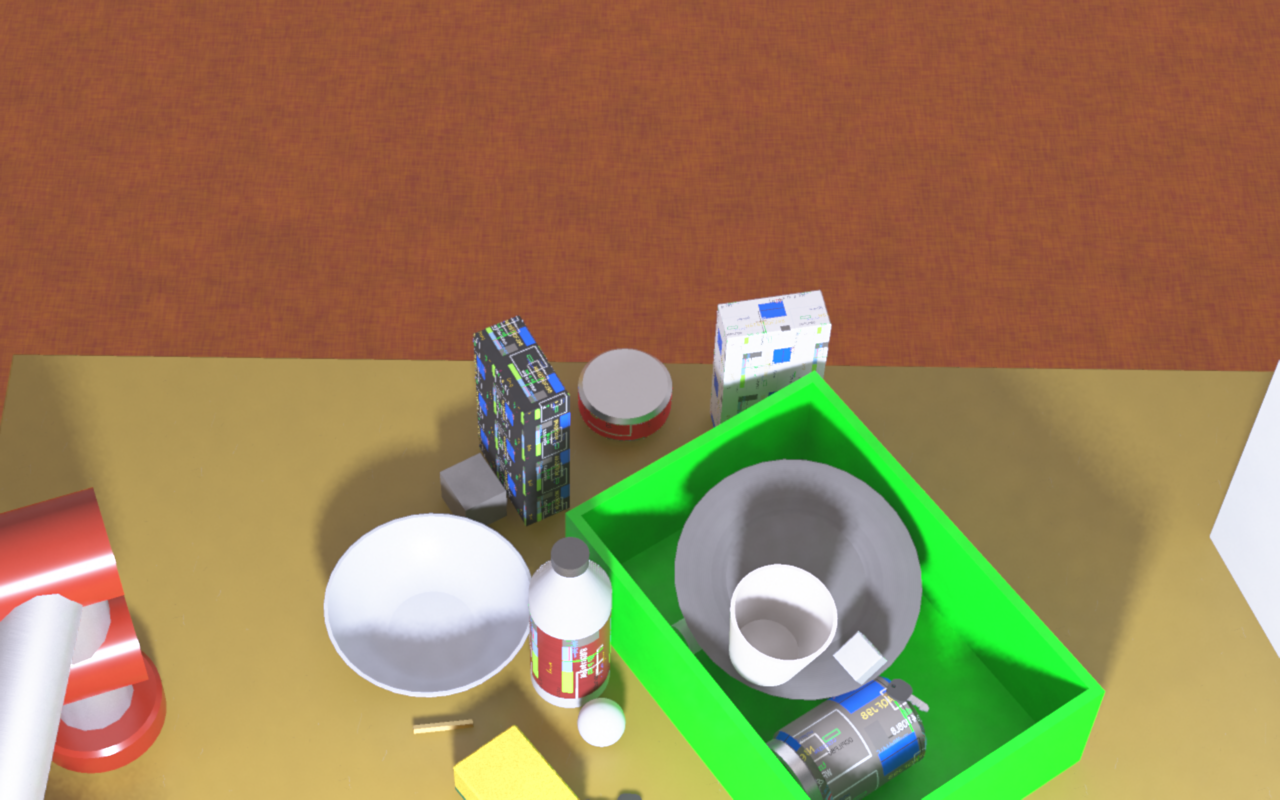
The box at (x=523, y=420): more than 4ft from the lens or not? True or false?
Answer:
true
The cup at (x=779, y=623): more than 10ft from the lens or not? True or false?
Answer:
false
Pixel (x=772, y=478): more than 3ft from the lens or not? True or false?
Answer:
true
